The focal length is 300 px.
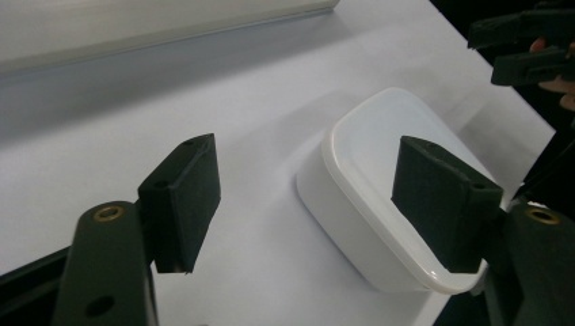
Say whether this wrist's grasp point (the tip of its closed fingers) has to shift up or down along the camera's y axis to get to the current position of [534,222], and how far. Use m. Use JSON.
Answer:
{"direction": "down", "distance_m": 0.018}

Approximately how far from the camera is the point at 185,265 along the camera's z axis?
0.075m

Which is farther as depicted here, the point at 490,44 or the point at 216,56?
the point at 490,44

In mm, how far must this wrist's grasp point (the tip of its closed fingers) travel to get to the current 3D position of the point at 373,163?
84

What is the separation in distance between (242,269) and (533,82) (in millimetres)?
253

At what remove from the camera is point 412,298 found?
225 mm

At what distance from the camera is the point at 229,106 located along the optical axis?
0.233 meters

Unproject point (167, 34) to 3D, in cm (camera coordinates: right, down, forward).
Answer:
(-9.4, -10.1, 23.0)

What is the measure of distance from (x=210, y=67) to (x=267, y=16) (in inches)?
3.58

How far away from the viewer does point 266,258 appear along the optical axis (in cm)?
19.3

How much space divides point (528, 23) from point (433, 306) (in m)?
0.260

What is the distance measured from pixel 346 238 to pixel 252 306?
0.241ft

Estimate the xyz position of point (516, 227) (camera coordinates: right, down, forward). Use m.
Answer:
(0.051, 0.014, 0.066)

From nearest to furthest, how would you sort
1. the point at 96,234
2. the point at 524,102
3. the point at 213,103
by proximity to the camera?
the point at 96,234, the point at 213,103, the point at 524,102

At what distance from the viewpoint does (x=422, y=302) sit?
227mm

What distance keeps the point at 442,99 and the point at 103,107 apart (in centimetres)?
36.4

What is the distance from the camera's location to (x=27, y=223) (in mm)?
150

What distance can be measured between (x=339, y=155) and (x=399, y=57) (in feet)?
0.863

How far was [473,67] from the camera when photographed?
0.447 meters

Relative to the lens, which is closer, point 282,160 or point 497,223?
point 497,223

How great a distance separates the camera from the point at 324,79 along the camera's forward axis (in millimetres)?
294

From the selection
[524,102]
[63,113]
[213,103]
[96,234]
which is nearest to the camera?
[96,234]

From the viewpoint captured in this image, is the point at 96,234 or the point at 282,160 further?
the point at 282,160

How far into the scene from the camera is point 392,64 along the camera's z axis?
356 mm

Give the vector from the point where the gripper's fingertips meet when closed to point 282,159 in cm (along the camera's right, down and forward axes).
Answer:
(-0.9, 0.2, 12.5)

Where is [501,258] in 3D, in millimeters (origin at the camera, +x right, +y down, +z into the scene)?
(51, 23, 70)

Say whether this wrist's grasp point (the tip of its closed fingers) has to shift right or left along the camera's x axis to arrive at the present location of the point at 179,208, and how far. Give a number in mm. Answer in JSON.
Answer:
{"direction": "left", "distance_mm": 31}
